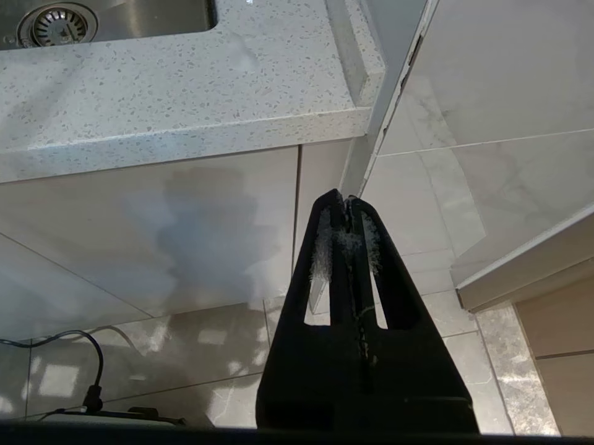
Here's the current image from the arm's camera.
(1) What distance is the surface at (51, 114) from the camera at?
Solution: 29.8cm
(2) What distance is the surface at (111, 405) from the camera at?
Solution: 90.6cm
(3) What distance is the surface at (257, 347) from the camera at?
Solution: 96.6cm
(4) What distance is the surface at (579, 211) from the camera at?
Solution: 55.4cm
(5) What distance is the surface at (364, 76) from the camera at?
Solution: 27.8cm
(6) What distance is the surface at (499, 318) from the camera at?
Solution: 104.7cm
